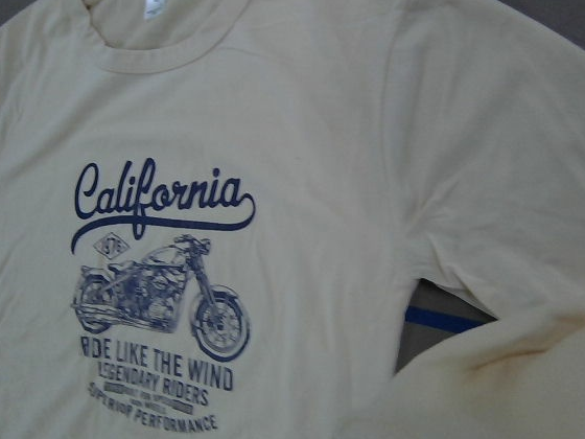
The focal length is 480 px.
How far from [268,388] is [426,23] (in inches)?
10.19

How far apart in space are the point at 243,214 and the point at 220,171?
36mm

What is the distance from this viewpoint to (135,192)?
1.253ft

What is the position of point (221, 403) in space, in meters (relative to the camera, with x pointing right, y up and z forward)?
(-0.052, -0.135, 0.356)

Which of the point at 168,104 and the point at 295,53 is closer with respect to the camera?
the point at 295,53

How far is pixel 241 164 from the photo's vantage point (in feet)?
1.093

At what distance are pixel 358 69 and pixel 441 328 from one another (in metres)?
0.167

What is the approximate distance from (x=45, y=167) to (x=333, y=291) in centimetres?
28.2

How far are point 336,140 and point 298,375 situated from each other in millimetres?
160

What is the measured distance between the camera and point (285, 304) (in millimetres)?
331

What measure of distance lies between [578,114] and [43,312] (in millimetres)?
439

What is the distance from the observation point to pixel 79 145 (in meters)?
0.405

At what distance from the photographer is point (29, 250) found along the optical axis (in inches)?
17.30

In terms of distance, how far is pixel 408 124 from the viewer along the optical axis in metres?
0.289

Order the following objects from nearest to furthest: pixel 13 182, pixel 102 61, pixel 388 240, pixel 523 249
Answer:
pixel 523 249, pixel 388 240, pixel 102 61, pixel 13 182

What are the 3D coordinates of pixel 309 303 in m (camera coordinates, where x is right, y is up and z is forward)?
(0.012, -0.056, 0.323)

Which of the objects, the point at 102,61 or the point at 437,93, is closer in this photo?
the point at 437,93

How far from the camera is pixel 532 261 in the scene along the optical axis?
0.268m

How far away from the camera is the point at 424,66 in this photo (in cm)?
28.6

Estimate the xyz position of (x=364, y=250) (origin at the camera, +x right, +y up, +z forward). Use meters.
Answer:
(0.044, -0.019, 0.300)

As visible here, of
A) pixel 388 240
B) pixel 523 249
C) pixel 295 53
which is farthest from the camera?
pixel 295 53

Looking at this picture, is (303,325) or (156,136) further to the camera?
(156,136)

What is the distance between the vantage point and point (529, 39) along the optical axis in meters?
0.266
